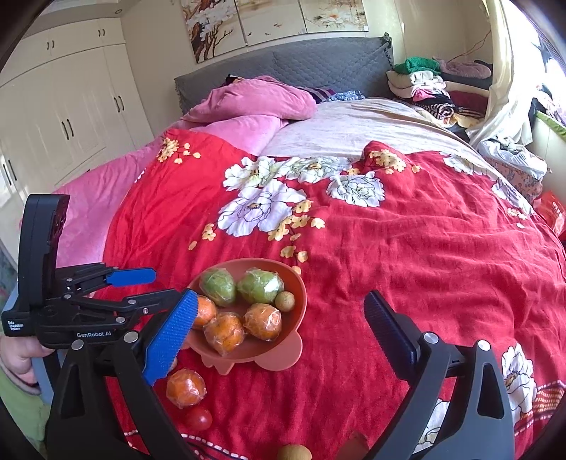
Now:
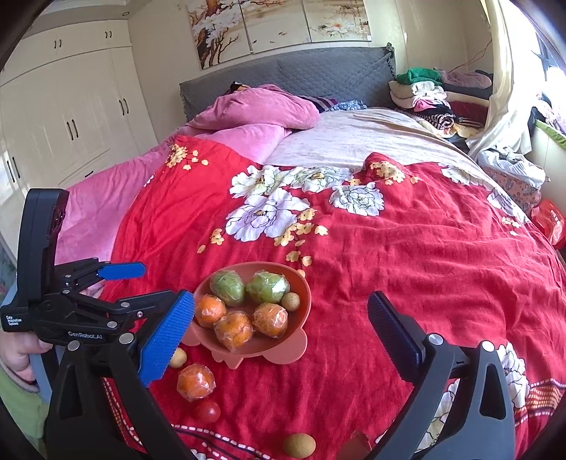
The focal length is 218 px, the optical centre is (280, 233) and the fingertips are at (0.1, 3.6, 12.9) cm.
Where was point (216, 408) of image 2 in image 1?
[207, 416]
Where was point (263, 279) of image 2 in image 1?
[254, 277]
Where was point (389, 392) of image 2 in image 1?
[392, 402]
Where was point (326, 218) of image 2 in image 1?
[323, 210]
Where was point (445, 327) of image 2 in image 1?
[452, 327]
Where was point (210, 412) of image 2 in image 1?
[201, 420]
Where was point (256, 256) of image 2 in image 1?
[249, 252]
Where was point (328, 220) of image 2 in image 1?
[325, 212]
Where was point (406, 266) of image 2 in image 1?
[410, 260]
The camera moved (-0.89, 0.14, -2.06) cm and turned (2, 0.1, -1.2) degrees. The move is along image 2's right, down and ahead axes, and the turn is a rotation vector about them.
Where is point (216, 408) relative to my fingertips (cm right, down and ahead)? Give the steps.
In image 1: (207, 416)
Lens distortion: too large to triangulate
Depth ≈ 15.5 cm
Right of the camera ≈ -6.3 cm
Down from the camera ≈ 17.3 cm
Offset = (right, down, depth) − fingertips = (-6.3, 17.3, 15.5) − (0.1, 3.6, 12.9) = (-6.4, 13.7, 2.6) cm
Between the fingers? no
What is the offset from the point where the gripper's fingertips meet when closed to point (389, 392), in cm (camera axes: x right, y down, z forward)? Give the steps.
In image 1: (392, 402)
Lens distortion: too large to triangulate
Depth ≈ 13.3 cm
Right of the camera ≈ 9.5 cm
Down from the camera ≈ 13.9 cm
Offset = (right, down, depth) − fingertips = (9.5, 13.9, 13.3) − (0.1, 3.6, 12.9) = (9.4, 10.3, 0.4) cm
Between the fingers? no
